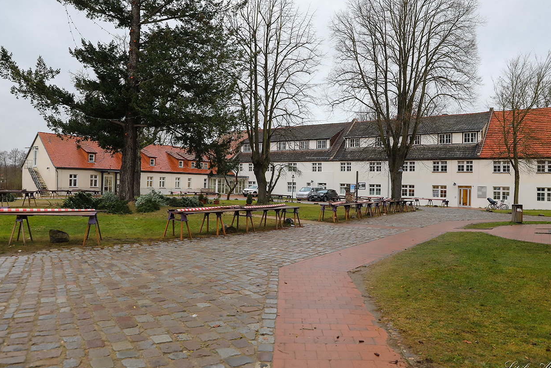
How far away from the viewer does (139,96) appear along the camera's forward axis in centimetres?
1694

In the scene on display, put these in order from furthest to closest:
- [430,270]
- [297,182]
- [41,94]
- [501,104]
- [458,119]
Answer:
[297,182]
[458,119]
[501,104]
[41,94]
[430,270]

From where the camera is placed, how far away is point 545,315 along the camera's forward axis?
4428mm

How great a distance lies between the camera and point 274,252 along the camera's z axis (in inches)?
372

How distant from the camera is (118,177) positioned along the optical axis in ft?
145

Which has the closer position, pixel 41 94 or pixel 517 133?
pixel 41 94

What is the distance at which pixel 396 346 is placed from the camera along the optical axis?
12.8 feet

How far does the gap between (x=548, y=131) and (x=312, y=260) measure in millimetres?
35113

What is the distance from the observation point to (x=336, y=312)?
4.94 meters

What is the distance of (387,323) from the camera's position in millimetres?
4541

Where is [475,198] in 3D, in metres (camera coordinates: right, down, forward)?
(20.20, 1.45, 36.99)

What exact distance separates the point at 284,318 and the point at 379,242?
7.63 meters

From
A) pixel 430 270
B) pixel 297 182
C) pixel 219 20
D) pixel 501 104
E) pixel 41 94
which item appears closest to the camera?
pixel 430 270

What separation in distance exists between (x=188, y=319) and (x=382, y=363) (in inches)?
90.3

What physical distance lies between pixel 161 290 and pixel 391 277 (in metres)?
3.99

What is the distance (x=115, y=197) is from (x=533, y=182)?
116ft

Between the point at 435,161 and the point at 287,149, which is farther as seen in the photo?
the point at 287,149

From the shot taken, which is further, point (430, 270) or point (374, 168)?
point (374, 168)

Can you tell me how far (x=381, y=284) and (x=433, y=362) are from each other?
9.53ft

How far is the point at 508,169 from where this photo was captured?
1378 inches

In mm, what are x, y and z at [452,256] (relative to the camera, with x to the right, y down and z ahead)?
(4065, 1666, 8456)

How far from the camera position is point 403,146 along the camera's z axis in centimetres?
2739

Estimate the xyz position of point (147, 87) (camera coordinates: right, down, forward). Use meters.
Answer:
(-5.69, -4.29, 16.47)
